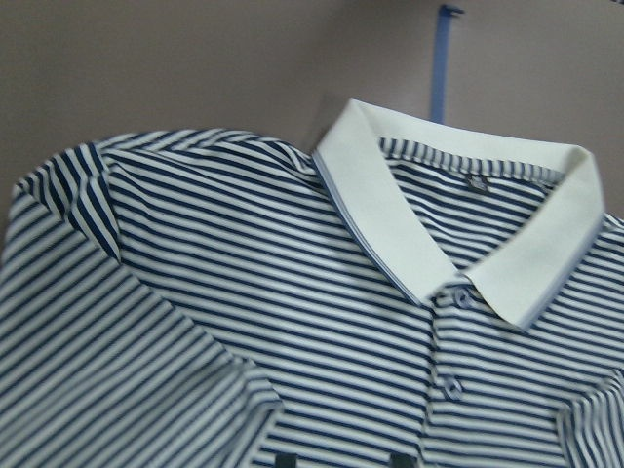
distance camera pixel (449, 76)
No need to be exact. 29 cm
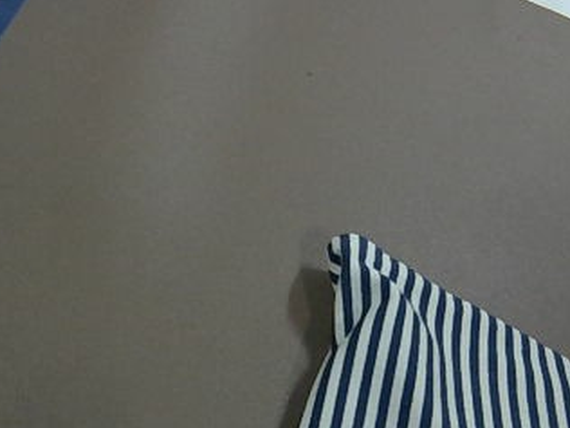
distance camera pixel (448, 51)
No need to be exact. 39 cm
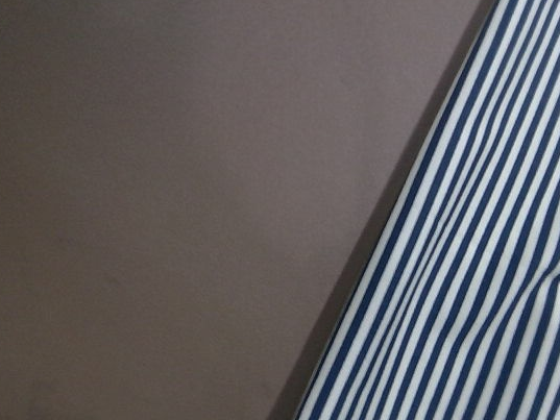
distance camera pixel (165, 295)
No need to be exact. 17 cm
